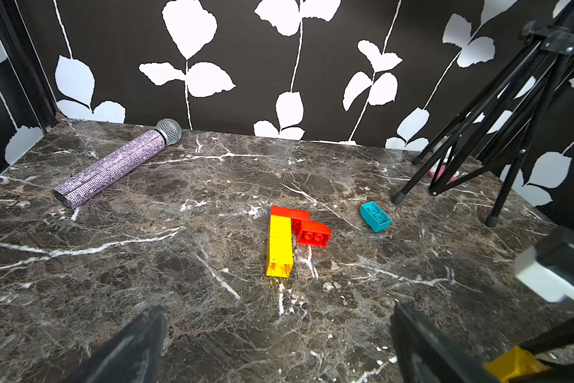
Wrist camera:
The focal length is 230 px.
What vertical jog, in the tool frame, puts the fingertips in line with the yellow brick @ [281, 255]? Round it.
down by 13 cm

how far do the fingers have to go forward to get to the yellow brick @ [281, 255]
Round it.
17 cm

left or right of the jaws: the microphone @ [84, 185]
left

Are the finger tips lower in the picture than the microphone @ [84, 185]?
yes

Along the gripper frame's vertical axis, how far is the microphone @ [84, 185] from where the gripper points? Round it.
down by 7 cm

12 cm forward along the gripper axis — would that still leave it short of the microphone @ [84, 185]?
yes

